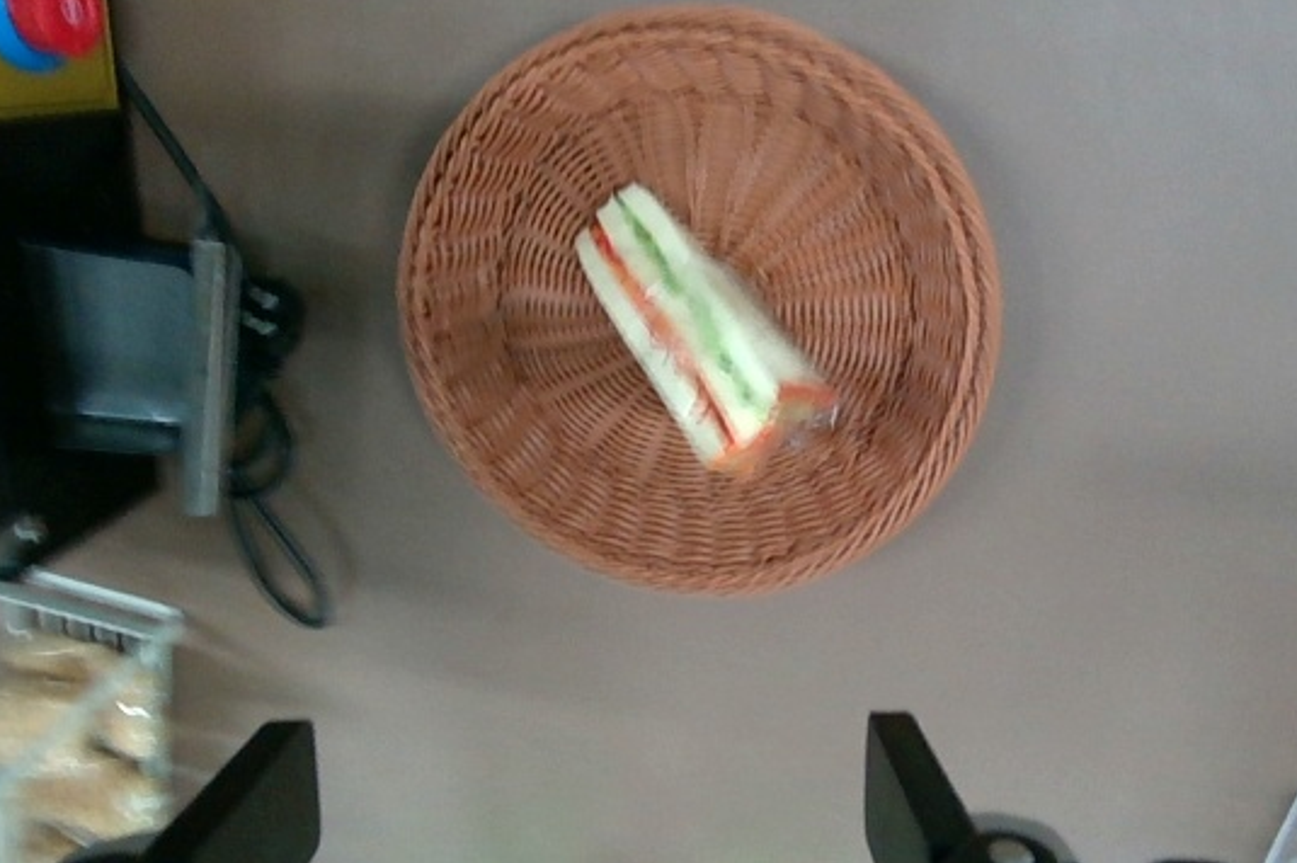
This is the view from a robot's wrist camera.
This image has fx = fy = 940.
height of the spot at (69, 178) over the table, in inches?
It's 2.0 inches up.
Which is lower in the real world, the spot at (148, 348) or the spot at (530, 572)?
The spot at (530, 572) is lower.
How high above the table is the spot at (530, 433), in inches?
Its height is 0.9 inches.
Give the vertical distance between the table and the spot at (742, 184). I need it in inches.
It's 0.6 inches up.
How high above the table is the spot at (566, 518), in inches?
It's 1.8 inches up.
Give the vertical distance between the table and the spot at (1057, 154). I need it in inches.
Its height is 0.0 inches.
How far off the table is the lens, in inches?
The camera is at 19.2 inches.
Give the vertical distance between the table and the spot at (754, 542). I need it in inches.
It's 1.6 inches up.
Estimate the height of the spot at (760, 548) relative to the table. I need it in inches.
It's 1.7 inches up.
